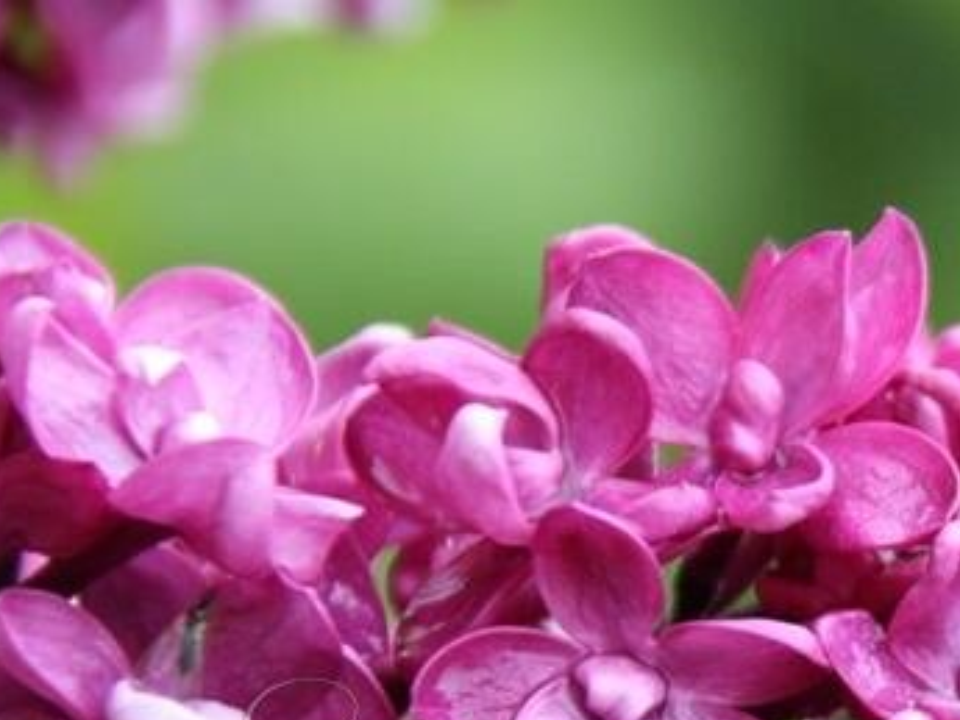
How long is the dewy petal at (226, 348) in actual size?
0.4in

